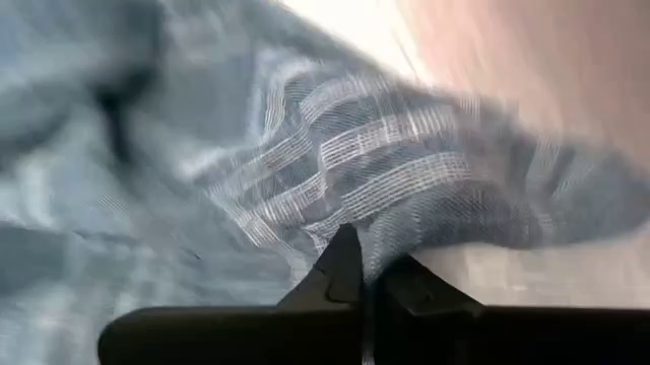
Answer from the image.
- the point at (596, 253) distance to camera: 13.0 cm
- the point at (283, 76) depth: 14.2 cm
- the point at (183, 88) vs the point at (204, 339) nearer: the point at (204, 339)
- further back: the point at (306, 116) or the point at (126, 27): the point at (126, 27)
- the point at (350, 15) depth (from camera): 17.5 cm
- distance from the point at (204, 339) to the point at (283, 76): 12.4 cm
